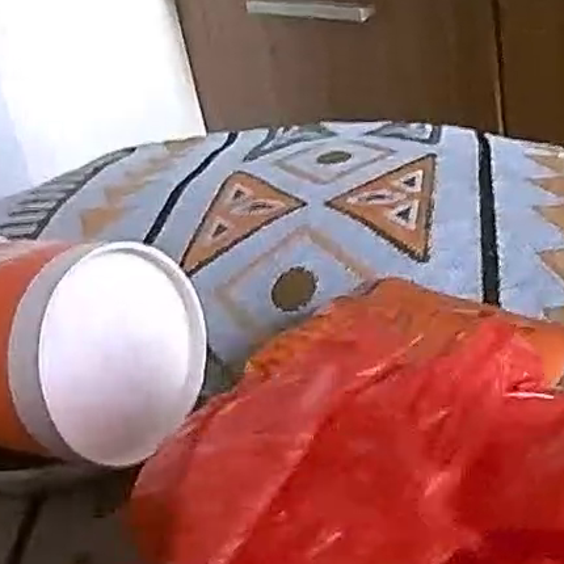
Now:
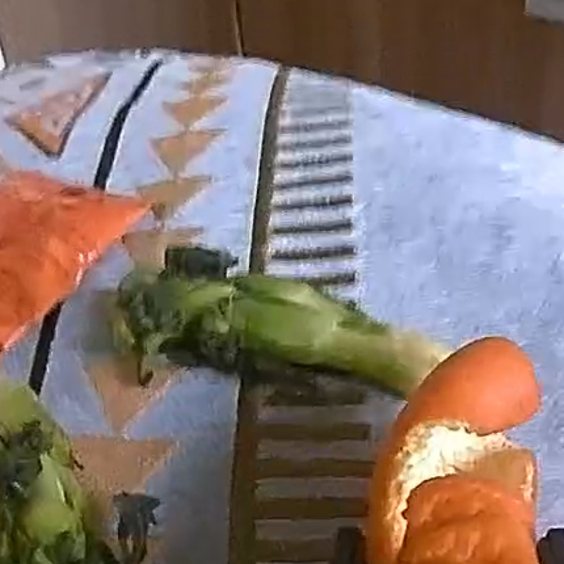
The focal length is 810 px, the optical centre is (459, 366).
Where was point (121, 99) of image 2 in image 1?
[473, 193]
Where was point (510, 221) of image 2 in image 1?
out of view
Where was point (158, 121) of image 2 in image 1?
[536, 227]
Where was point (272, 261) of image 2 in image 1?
out of view
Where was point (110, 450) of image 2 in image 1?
out of view
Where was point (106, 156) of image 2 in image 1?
[489, 266]
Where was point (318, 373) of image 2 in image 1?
out of view
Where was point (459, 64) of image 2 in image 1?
out of view
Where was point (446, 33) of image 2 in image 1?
out of view
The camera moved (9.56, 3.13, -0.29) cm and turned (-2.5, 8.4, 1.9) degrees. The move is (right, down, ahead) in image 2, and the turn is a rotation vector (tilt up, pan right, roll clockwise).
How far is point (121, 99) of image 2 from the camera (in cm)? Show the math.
Match in image 1: (473, 193)
Lens distortion: too large to triangulate
Estimated depth: about 29.6 cm
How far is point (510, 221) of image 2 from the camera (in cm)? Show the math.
Match in image 1: out of view, so can't triangulate
Estimated depth: about 22.7 cm
